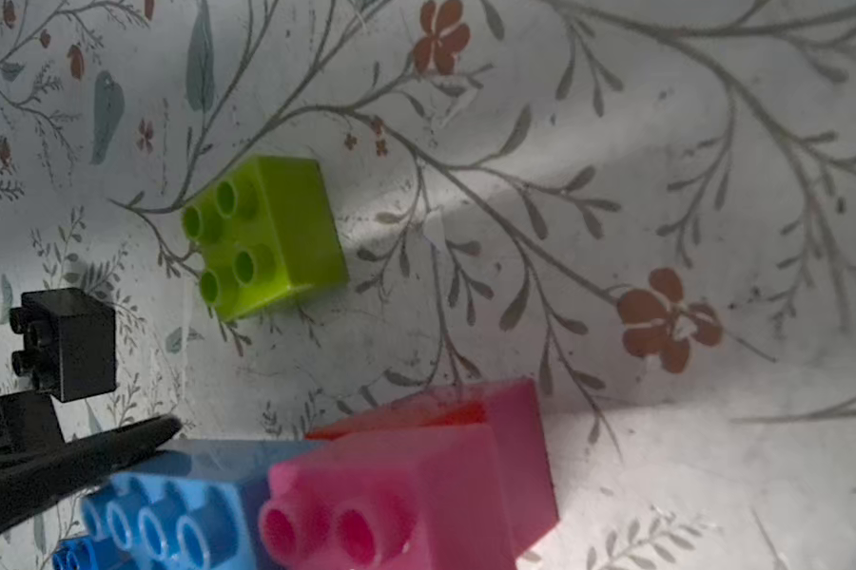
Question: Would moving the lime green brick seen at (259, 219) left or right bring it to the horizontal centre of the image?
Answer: right

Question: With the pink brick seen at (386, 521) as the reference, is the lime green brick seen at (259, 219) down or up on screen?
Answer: up

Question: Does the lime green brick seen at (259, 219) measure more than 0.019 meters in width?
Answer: yes

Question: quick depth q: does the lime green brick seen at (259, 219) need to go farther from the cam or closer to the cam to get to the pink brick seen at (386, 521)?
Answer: closer

